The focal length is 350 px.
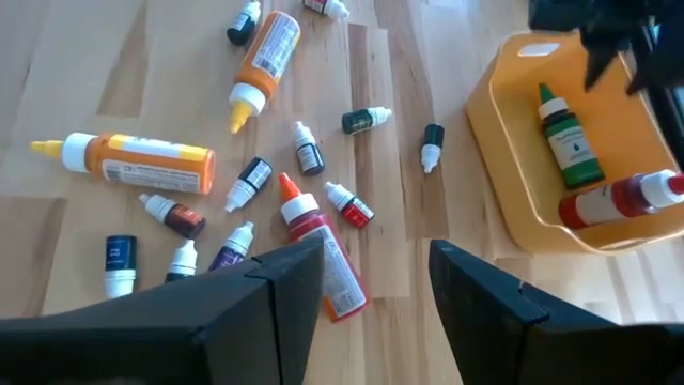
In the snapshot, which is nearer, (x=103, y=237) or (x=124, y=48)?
(x=103, y=237)

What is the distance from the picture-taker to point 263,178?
27.8cm

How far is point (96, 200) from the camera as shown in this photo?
10.08 inches

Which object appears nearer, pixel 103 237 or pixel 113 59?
pixel 103 237

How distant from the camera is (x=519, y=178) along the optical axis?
0.305 metres

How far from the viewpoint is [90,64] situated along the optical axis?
286 mm

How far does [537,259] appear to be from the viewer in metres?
0.340

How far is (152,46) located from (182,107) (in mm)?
65

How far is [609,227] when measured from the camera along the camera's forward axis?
336 mm

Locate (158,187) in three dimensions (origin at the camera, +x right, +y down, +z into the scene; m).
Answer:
(-0.140, -0.005, 0.255)

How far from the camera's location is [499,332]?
6.7cm

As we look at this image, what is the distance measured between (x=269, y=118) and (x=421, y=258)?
18.5 centimetres

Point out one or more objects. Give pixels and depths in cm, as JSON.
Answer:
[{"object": "large orange-labelled bottle", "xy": [135, 162], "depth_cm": 24.0}, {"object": "orange tray", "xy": [502, 160], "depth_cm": 32.7}, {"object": "red bottle", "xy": [619, 200], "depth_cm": 30.4}, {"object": "green-capped food coloring bottle", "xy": [565, 136], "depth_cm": 36.2}]

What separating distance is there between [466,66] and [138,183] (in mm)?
347

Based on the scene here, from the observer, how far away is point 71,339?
3.5 cm

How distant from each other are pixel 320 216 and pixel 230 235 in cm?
7.4

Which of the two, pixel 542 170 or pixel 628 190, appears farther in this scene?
pixel 542 170

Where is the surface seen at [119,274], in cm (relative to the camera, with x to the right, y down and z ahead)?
(-15.3, 5.4, 23.0)
